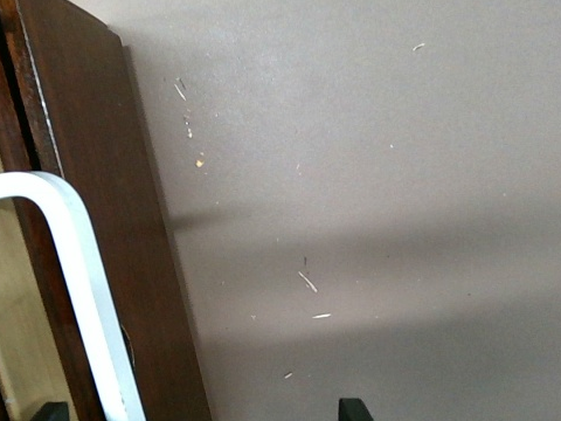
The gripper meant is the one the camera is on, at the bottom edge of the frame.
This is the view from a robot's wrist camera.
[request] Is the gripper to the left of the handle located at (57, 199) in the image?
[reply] no
